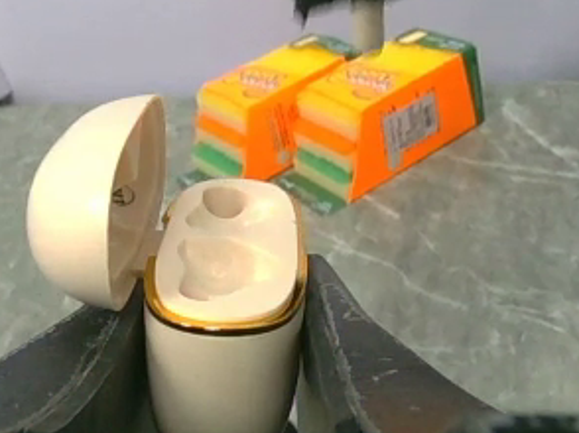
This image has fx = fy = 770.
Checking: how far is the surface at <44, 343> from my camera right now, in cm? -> 9.7 cm.
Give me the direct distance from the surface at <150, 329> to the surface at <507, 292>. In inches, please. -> 14.9 in.
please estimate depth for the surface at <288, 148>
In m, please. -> 0.608 m.
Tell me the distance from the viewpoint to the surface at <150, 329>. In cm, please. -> 10.6 cm.
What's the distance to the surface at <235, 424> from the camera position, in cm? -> 10.7 cm.
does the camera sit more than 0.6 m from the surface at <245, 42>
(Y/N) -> Y.
